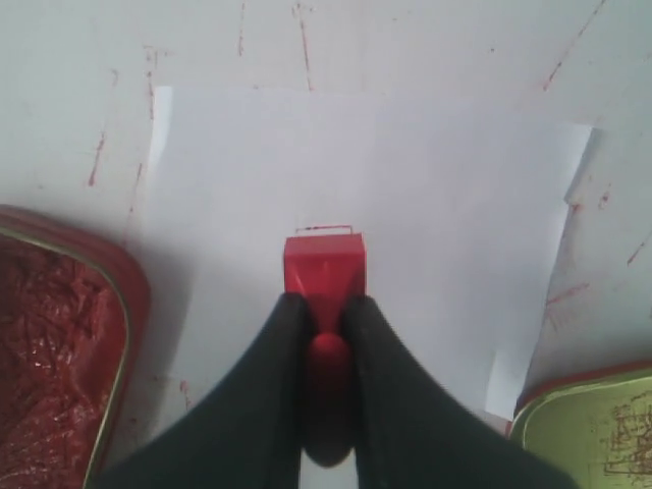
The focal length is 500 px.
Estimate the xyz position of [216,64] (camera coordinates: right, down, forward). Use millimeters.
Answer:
(-34, -50, 162)

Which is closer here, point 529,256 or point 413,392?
point 413,392

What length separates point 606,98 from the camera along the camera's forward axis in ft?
0.539

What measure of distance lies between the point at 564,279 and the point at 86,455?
177mm

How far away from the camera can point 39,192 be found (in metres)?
0.169

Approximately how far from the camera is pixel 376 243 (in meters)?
0.173

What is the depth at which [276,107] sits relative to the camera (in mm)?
164

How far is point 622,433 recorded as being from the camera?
18.5cm

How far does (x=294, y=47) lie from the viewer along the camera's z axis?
0.527 ft

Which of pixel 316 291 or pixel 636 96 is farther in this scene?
pixel 636 96

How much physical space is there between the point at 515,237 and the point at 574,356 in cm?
4.9

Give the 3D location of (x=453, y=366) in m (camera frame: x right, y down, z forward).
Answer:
(0.046, 0.052, 0.181)

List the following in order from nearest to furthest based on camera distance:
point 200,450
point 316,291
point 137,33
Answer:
point 200,450
point 316,291
point 137,33

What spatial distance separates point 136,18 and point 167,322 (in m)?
0.101

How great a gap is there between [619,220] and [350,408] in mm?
122

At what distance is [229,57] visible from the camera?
161 mm

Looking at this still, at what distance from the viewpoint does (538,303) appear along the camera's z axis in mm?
177

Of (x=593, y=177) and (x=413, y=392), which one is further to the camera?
(x=593, y=177)

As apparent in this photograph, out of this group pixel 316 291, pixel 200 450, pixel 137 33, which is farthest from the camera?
pixel 137 33

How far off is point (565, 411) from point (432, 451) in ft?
0.484

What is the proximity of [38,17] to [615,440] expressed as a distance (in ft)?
0.805

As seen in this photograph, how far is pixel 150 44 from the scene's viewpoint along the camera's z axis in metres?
0.160

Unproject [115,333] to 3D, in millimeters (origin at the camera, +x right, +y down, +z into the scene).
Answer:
(-68, 36, 164)
